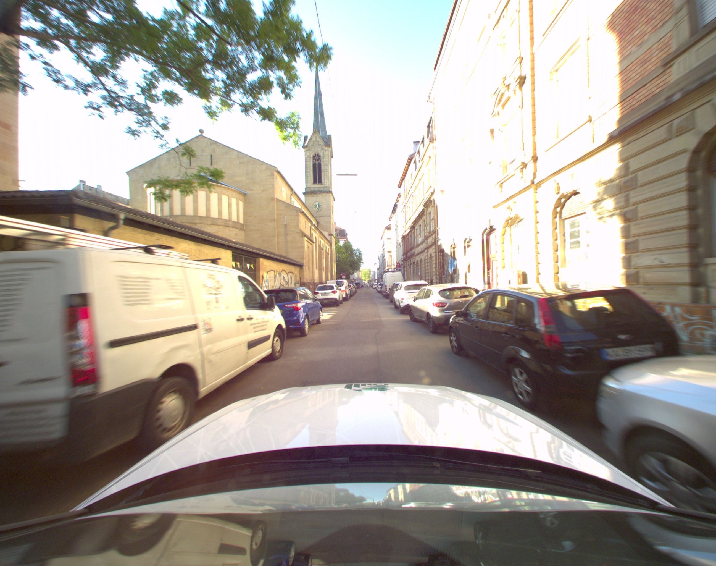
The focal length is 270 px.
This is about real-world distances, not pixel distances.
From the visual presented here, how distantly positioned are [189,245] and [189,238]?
0.33m

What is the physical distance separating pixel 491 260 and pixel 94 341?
553 inches

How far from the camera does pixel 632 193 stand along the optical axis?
5751 mm

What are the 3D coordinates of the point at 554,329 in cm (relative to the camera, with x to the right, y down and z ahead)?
(215, 53, 299)

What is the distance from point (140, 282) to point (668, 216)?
27.7 ft

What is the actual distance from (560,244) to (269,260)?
15969 millimetres

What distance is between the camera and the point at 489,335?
159 inches

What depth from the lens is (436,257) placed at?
21624 millimetres

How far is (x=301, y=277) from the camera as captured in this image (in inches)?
1047

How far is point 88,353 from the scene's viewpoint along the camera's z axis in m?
2.00

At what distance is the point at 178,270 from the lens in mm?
3077

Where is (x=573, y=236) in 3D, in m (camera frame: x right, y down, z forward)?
(6.48, -1.37, 8.25)

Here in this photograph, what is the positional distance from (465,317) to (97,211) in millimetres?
8856

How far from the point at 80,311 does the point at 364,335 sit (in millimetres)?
6166

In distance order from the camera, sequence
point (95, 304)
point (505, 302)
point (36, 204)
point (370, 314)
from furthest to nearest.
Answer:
point (370, 314) → point (36, 204) → point (505, 302) → point (95, 304)

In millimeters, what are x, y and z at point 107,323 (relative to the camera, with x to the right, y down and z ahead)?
(-2038, 328, 2139)

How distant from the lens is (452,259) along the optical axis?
60.6 feet

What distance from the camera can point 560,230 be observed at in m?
8.24

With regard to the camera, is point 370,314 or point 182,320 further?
point 370,314

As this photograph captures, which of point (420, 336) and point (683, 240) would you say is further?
point (420, 336)

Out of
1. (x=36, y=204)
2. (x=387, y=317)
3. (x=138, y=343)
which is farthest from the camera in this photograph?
(x=387, y=317)

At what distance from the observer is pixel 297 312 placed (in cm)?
772

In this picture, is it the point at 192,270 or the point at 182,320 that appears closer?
the point at 182,320
